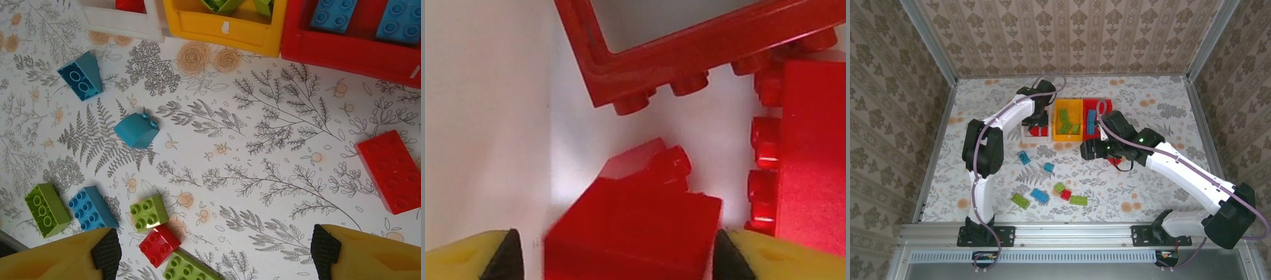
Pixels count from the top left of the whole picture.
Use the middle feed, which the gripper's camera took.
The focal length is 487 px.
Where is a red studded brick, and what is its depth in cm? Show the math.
Pixel: (637, 237)
Edges: (544, 257), (707, 257)
Size in the image = 707 - 544 = 163 px
True size ≈ 3.1 cm
Distance = focal length * true size / size in the image = 487 * 3.1 / 163 = 9.3 cm
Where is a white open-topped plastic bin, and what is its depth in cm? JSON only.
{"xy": [443, 23], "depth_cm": 9.5}
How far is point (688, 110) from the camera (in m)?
0.149
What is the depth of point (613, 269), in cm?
9.0
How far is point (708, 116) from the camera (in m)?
0.148
